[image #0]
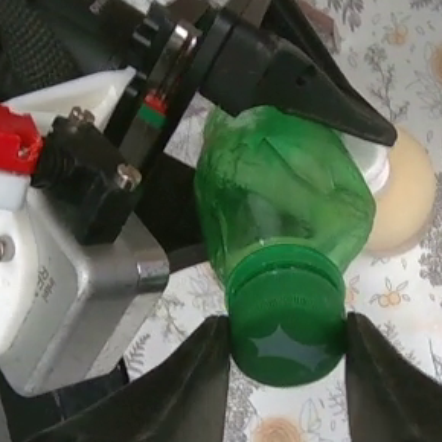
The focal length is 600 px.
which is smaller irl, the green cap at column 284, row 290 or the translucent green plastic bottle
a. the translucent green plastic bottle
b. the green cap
b

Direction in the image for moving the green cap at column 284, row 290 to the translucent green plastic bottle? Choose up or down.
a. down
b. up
b

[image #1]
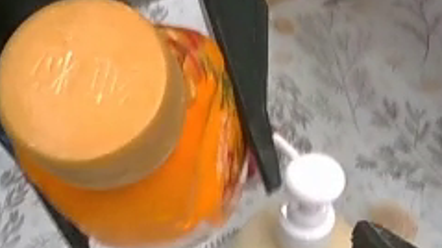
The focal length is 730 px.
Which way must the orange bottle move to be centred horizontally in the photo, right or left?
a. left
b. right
b

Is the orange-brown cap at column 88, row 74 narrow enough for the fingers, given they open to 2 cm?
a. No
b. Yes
a

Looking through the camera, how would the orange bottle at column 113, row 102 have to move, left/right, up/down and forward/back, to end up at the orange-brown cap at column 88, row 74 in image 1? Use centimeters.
0.5 cm left, then 0.6 cm up, then 0.2 cm forward

